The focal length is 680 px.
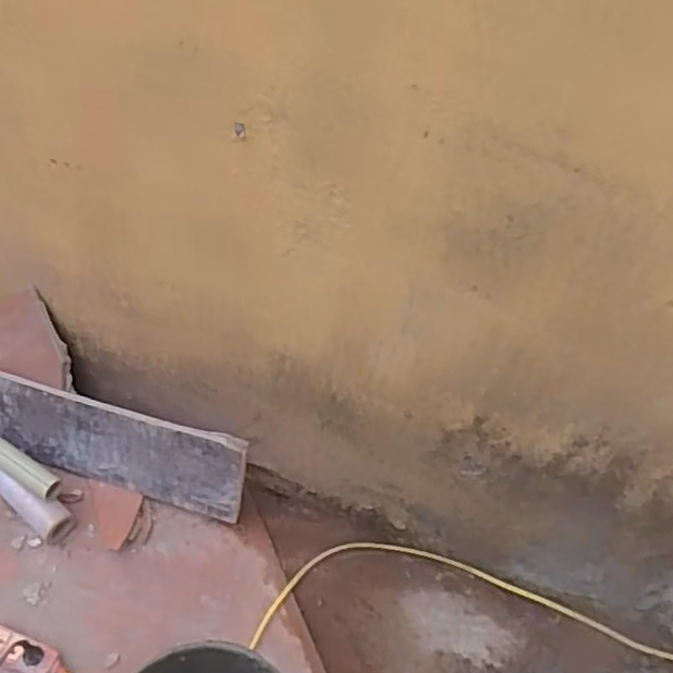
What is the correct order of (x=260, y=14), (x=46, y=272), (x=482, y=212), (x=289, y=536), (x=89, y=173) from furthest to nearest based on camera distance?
(x=289, y=536) > (x=46, y=272) > (x=89, y=173) > (x=482, y=212) > (x=260, y=14)

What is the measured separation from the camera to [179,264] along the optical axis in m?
1.223

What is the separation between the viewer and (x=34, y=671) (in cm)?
126.7

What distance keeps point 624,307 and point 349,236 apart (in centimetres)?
40.8

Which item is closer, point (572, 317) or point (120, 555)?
point (572, 317)

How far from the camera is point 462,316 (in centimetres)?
106.3

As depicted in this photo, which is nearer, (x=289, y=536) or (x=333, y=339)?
(x=333, y=339)

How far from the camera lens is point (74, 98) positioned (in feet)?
3.567

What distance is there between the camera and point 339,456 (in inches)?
55.88

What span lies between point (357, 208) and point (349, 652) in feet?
2.957

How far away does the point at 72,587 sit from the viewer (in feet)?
4.611

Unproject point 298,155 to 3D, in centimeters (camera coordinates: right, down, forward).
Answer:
(-5.5, -26.5, 98.7)

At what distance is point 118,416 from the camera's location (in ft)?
4.833

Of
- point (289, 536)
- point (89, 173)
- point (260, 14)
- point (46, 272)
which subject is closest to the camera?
point (260, 14)

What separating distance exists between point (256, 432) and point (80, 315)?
1.492 ft

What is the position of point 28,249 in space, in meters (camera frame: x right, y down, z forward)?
(-0.633, -0.178, 1.367)

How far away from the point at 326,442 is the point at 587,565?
1.849 feet

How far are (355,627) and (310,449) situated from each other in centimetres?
37.5

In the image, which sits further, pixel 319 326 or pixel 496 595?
pixel 496 595

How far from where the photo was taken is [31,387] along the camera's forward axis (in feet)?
4.994

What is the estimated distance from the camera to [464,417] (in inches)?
47.99

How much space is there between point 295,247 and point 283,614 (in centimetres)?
77.1

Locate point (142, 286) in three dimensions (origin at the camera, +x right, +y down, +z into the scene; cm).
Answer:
(-37.5, -9.6, 129.3)
